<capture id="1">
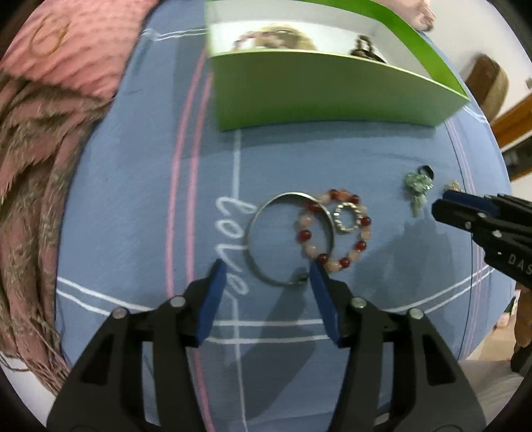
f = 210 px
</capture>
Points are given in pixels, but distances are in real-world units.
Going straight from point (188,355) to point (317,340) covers 93 mm.
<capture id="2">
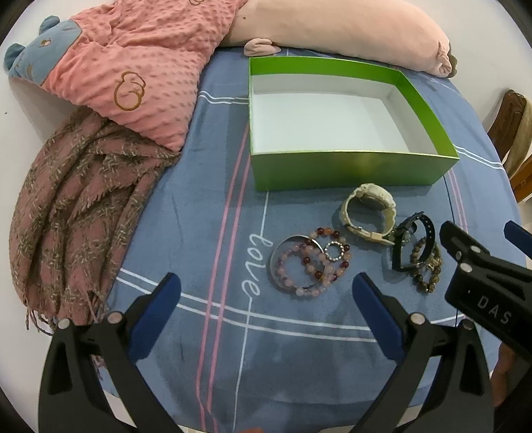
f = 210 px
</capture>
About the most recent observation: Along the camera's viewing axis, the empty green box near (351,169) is 212 mm out.
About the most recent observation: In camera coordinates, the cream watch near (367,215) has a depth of 235 mm.
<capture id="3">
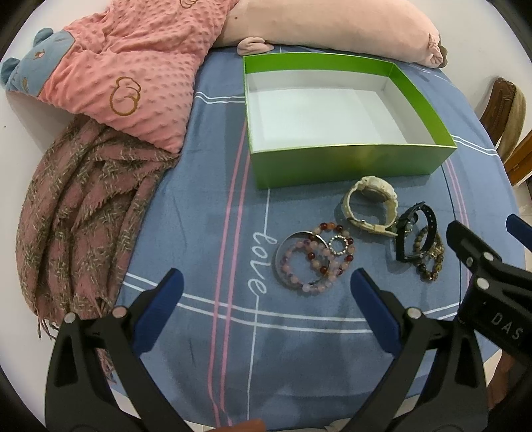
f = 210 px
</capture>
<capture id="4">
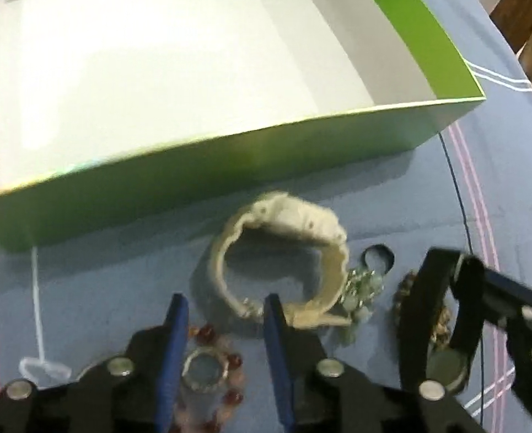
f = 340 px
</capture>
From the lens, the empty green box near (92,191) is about 105 mm away.
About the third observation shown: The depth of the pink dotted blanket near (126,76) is 173 mm.
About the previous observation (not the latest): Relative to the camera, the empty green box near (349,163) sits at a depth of 204 mm.
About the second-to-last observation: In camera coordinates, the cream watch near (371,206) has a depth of 228 mm.
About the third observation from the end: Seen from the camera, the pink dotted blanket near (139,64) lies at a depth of 193 mm.
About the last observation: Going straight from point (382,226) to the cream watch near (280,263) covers 75 mm.
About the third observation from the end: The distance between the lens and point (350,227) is 220 mm.
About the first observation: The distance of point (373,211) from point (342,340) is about 113 mm.
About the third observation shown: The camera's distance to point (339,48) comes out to 356 mm.
